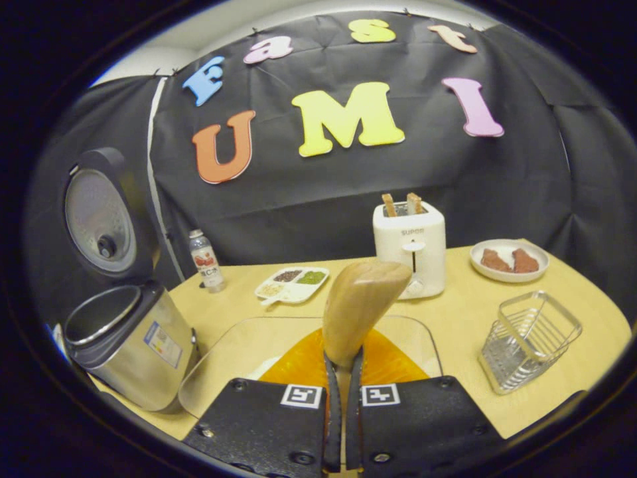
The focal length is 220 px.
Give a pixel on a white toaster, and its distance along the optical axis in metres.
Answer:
(411, 241), 0.331 metres

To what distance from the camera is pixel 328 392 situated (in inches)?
2.76

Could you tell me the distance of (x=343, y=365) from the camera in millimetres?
95

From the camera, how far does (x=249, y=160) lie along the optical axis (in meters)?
0.710

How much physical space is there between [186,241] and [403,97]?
3.689ft

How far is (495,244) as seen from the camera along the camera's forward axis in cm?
45.8

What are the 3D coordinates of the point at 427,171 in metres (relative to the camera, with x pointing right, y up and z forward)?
(0.341, 0.247, 0.579)

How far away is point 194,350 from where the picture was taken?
25.8 cm

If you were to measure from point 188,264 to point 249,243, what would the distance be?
0.406m

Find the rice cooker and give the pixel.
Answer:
(125, 338)

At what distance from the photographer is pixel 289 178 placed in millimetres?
695

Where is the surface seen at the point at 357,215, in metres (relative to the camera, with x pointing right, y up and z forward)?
(0.124, 0.086, 0.672)

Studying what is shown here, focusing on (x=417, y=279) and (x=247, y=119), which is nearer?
(x=417, y=279)

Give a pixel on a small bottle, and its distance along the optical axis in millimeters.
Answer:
[204, 252], 531 millimeters

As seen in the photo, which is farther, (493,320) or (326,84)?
(326,84)

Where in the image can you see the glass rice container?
(225, 352)

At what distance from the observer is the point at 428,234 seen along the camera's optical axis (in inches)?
12.79

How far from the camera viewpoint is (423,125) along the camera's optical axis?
54.1 cm

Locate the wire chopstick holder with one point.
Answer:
(530, 338)

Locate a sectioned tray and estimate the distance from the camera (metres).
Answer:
[292,282], 0.535 metres

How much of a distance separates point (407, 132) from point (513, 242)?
0.515 meters

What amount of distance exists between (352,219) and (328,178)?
6.80 inches

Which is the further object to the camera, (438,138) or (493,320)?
(438,138)
